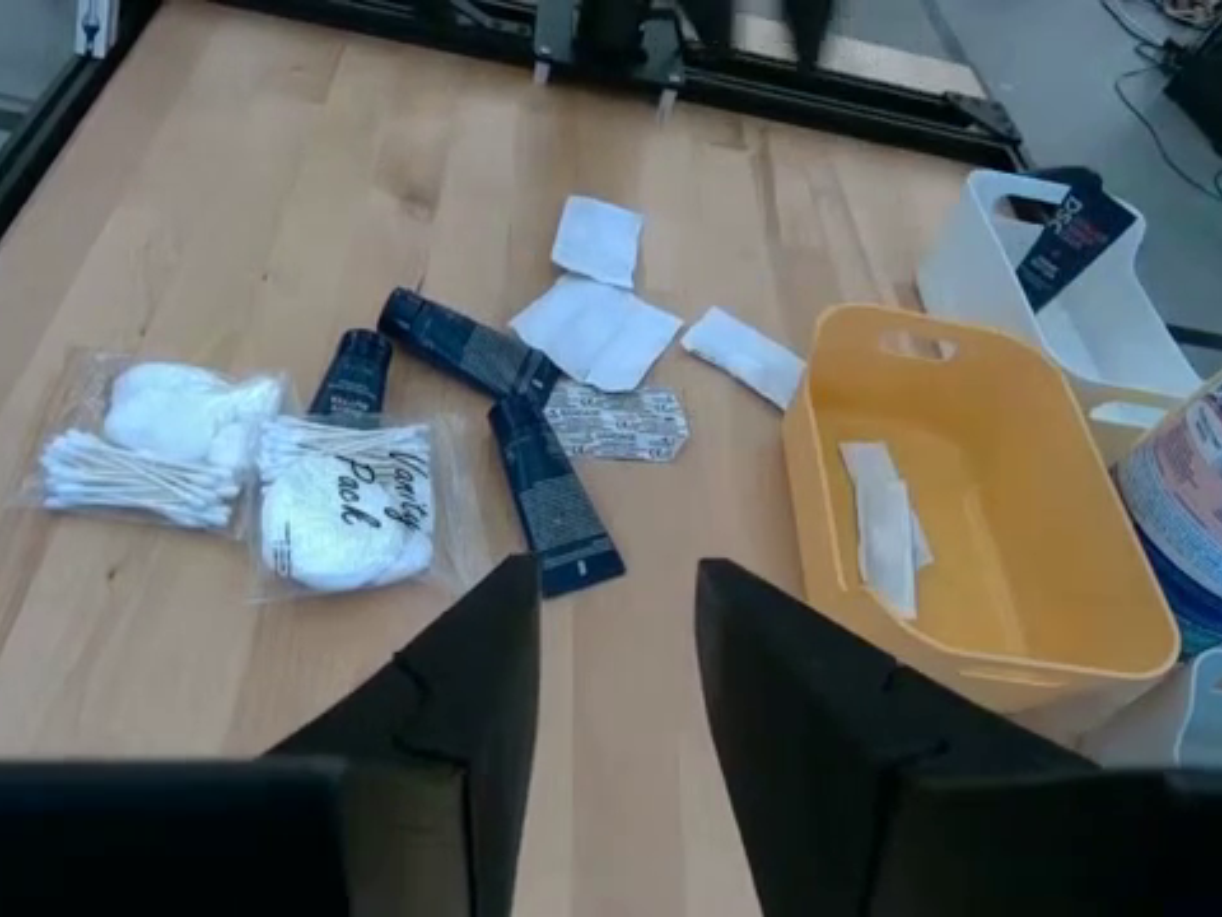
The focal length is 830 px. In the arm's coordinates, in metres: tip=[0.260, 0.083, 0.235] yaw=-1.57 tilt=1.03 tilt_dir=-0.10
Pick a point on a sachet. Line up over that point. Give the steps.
Sachet: at (887, 520)
Going straight down, the gripper lands: below the picture
Offset right in the picture ≈ 0.221 m
Offset up in the picture ≈ 0.199 m
Picture right, in the arm's axes = (cos(yaw), sin(yaw)) = (cos(-1.57), sin(-1.57)) = (0.001, -1.000)
Picture up, in the arm's axes = (-sin(yaw), cos(yaw)) = (1.000, 0.001)
Move = offset right * picture right + offset up * picture up = 0.221 * (0.001, -1.000) + 0.199 * (1.000, 0.001) = (0.199, -0.221) m
Target = tip + move = (0.260, 0.083) + (0.199, -0.221) = (0.459, -0.138) m
Length of the move = sqrt(0.199^2 + (-0.221)^2) = 0.297 m
Lined up before moving (within 0.02 m)? 0.297 >= 0.02, so no
